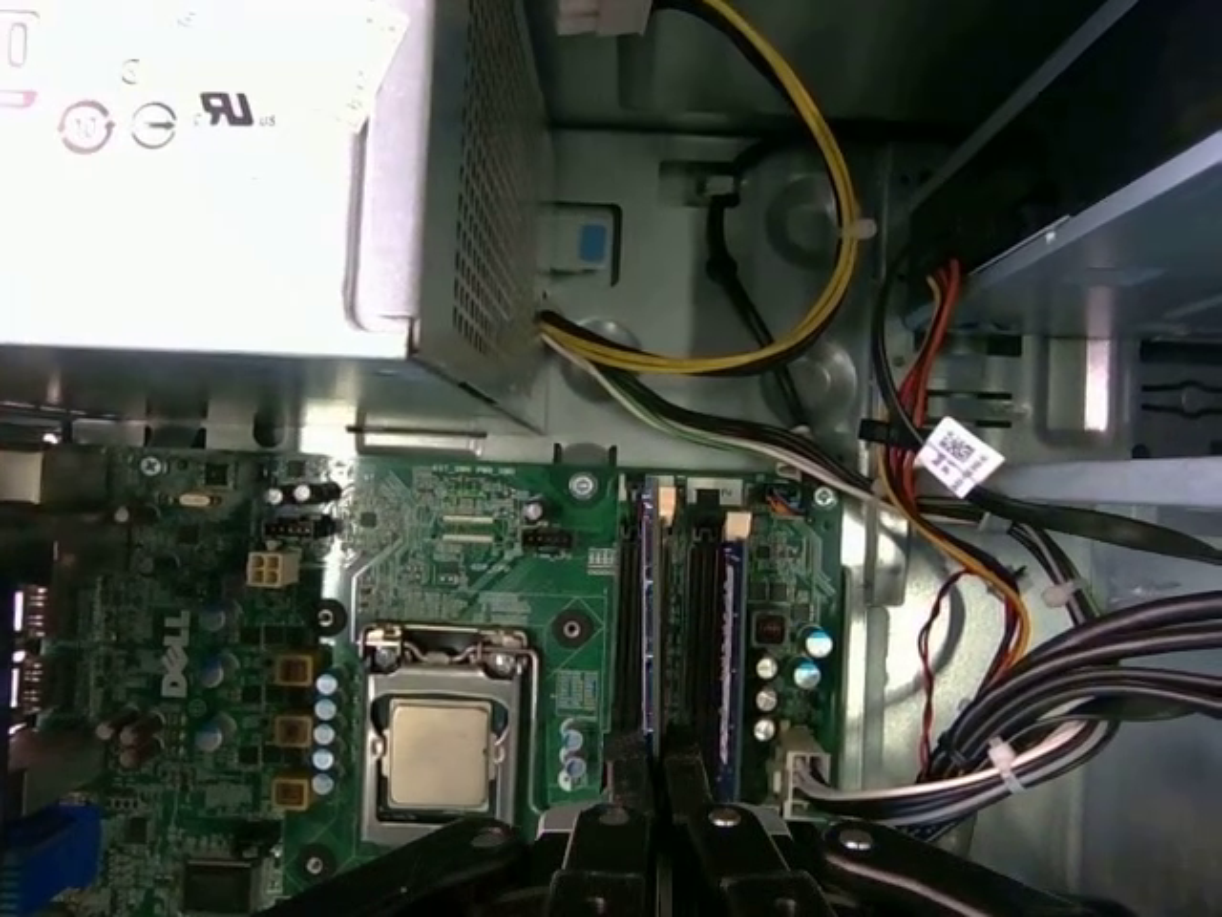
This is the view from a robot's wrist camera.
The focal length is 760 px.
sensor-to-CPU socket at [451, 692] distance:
22.2 cm.
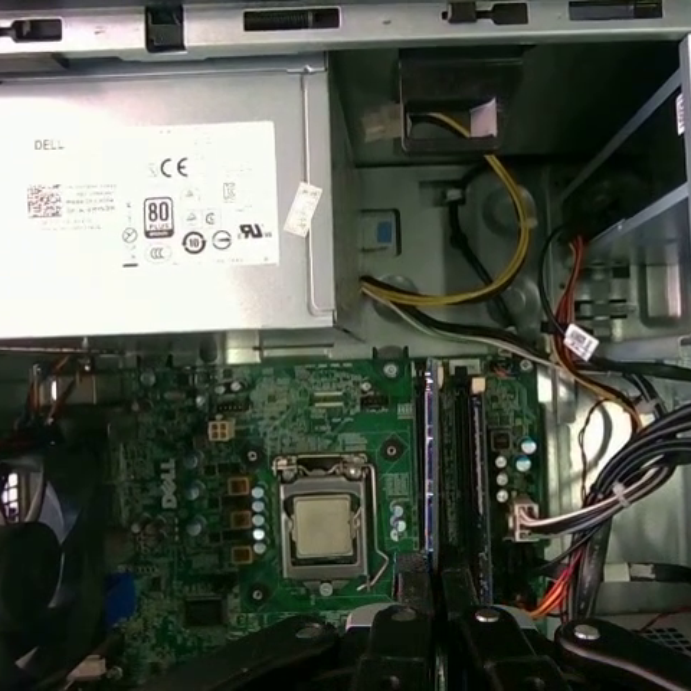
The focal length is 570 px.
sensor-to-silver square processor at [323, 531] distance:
30.0 cm.
